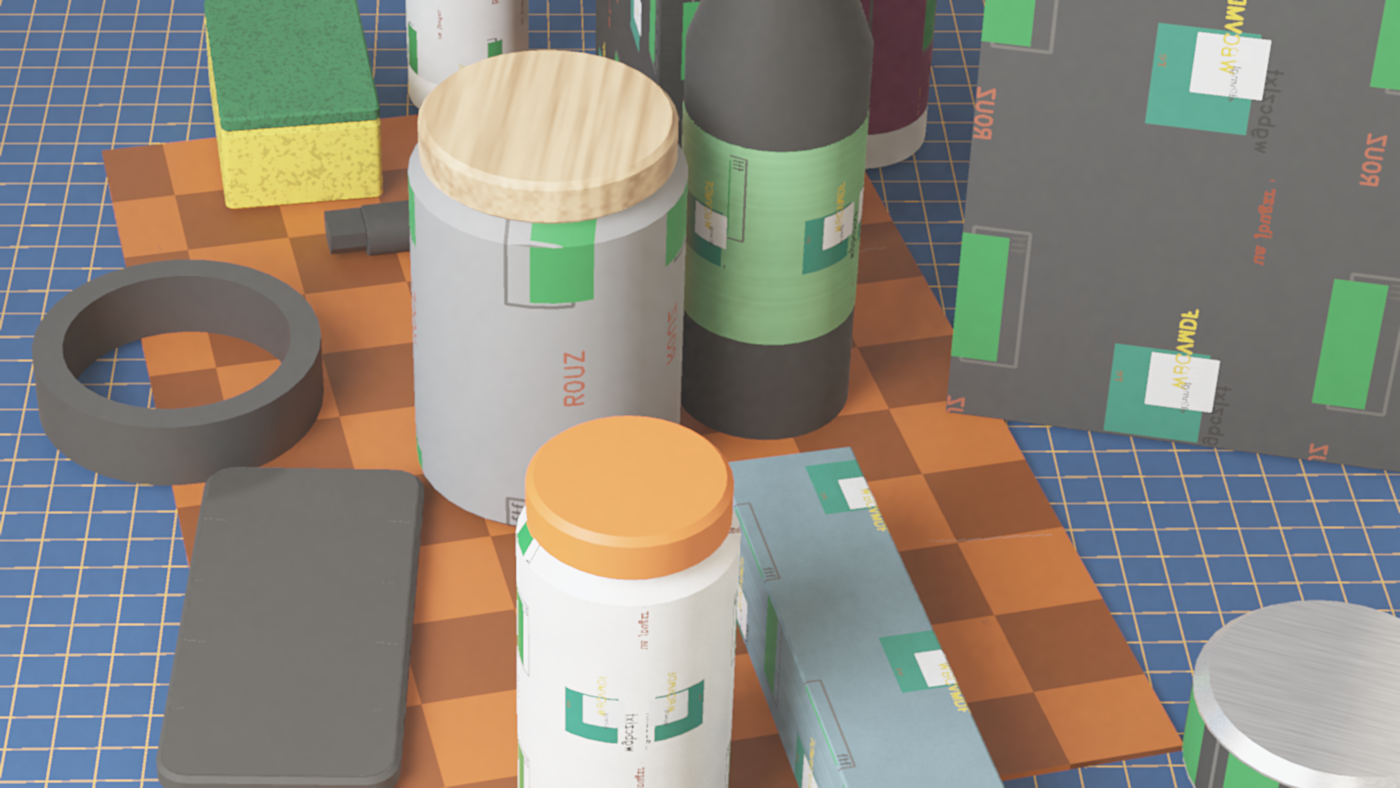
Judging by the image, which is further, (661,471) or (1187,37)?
(1187,37)

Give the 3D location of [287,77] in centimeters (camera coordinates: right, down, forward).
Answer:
(-15.2, -11.7, 116.5)

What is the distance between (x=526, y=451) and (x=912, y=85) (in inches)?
10.63

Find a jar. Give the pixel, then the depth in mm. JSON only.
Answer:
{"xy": [541, 264], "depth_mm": 954}

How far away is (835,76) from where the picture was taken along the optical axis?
987 millimetres

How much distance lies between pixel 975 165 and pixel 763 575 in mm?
163

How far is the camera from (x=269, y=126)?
3.761 feet

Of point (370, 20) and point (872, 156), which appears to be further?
point (370, 20)

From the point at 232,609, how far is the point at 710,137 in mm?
211

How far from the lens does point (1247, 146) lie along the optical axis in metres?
0.997

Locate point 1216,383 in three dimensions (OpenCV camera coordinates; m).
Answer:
(0.172, -0.004, 1.053)

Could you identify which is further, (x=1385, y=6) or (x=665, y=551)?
(x=1385, y=6)

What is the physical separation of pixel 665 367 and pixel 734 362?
1.92 inches

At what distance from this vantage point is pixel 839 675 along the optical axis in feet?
2.990

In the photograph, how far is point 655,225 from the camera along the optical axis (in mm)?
965

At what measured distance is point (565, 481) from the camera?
84.8 centimetres

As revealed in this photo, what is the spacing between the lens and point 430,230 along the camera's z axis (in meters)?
0.968

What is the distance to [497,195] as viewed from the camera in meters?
0.946
